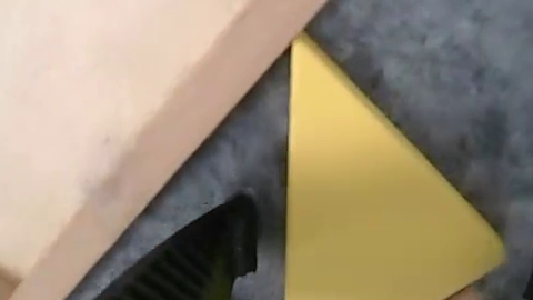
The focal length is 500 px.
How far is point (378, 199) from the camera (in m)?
0.11
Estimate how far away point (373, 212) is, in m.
0.11
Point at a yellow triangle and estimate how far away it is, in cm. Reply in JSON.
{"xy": [368, 212], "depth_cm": 10.7}
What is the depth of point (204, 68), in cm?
9.2
